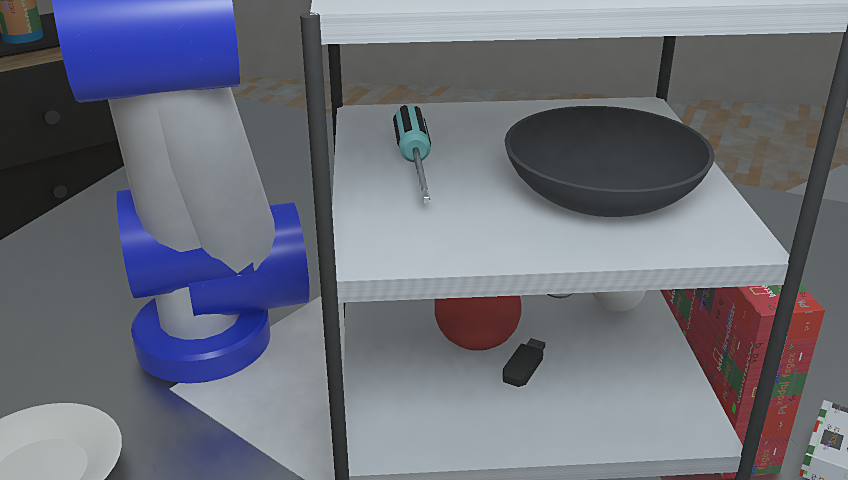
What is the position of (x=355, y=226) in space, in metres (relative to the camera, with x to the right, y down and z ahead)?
(-0.041, -0.008, 0.525)

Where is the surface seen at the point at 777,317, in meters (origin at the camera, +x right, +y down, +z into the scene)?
(0.203, 0.044, 0.504)

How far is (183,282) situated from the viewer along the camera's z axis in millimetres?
829

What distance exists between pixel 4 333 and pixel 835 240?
98.5 centimetres

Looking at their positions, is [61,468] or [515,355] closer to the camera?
[515,355]

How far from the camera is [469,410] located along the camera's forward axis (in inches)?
23.61

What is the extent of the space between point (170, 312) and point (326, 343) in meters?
0.419

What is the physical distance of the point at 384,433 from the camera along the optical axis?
0.581m

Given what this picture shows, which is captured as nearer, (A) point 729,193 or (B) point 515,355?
(A) point 729,193

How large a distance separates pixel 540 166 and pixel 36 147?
1167mm

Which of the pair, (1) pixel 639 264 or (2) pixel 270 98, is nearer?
(1) pixel 639 264

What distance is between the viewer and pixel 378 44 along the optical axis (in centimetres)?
362.6

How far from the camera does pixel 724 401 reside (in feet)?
2.440

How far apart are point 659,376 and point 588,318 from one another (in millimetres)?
81

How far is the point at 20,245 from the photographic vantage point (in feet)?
3.613

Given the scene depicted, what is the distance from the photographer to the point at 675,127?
0.571m

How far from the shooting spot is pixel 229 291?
84.7 centimetres
